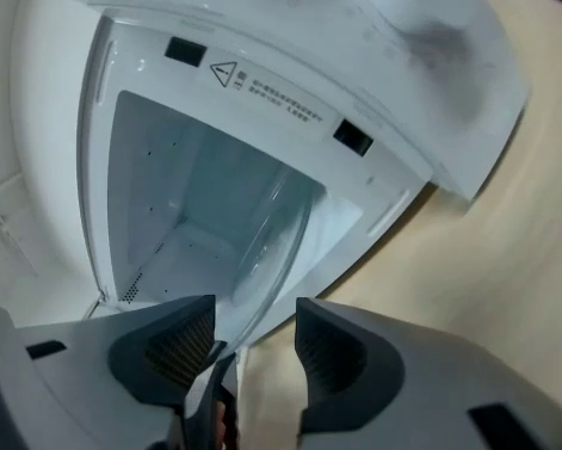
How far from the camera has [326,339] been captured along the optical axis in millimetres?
71

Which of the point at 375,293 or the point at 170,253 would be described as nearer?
the point at 375,293

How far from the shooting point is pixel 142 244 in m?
0.254

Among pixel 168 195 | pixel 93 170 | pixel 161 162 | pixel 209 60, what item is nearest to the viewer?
pixel 209 60

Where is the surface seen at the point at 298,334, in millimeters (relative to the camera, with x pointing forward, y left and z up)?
(96, -11, -63)

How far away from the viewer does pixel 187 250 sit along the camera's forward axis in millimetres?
366

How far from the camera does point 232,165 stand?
33.8cm

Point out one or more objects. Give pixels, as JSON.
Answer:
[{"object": "plate", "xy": [270, 248]}]

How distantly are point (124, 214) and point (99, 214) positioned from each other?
31 millimetres

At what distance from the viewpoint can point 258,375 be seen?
206mm

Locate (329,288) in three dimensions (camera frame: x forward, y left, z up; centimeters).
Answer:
(18.1, -5.1, -6.5)

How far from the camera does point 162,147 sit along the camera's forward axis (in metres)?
0.202

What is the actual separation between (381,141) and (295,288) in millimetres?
137

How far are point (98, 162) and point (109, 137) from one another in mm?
25

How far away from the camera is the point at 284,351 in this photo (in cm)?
19.0

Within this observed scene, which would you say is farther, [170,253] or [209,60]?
[170,253]

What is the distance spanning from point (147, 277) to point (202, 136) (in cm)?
27.0

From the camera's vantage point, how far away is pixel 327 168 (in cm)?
10.4
